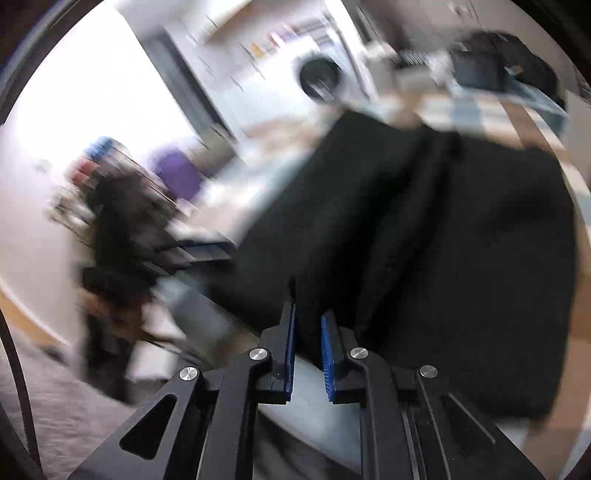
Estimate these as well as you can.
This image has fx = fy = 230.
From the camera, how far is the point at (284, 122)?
8.2 ft
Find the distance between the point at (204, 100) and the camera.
8.2 ft
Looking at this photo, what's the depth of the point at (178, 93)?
7.1 ft
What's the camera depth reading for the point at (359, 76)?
5.0 ft
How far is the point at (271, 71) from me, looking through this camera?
6.3 ft
